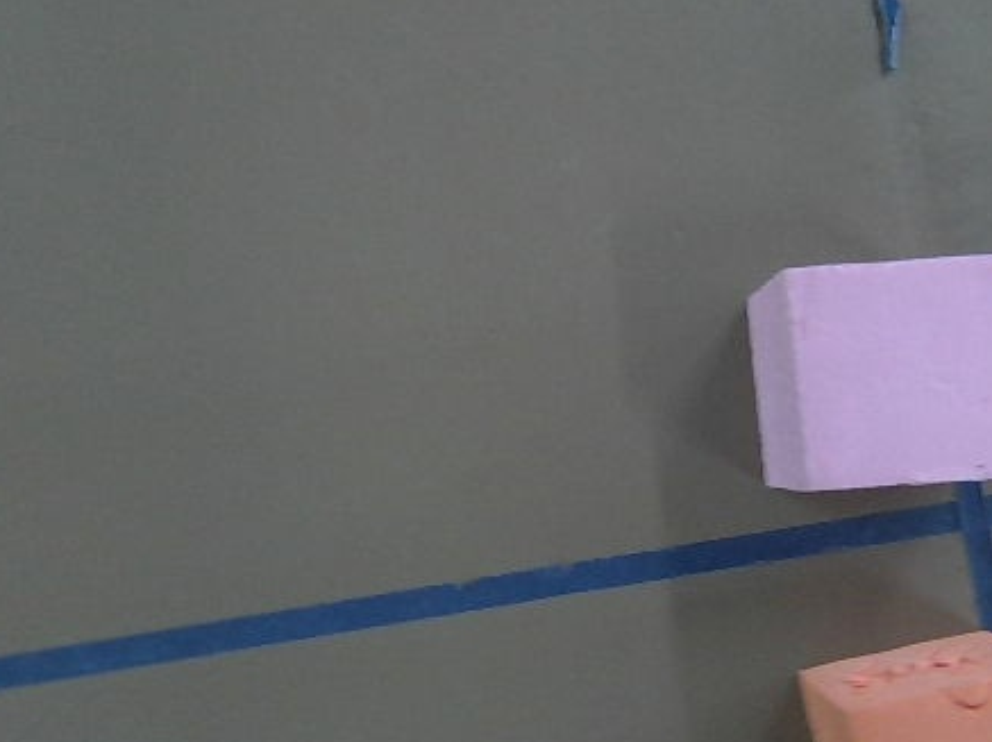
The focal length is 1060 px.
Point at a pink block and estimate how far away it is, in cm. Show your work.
Position in the image: (888, 361)
Endpoints: (883, 264), (899, 481)
Apparent span = √((899 - 883)² + (481 - 264)²) = 218 px
Real span ≈ 5.9 cm
Distance = focal length · real span / apparent span = 1060 · 5.9 / 218 = 28.7 cm
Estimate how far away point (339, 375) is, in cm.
33.2
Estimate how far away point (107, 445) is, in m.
0.33
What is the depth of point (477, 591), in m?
0.33
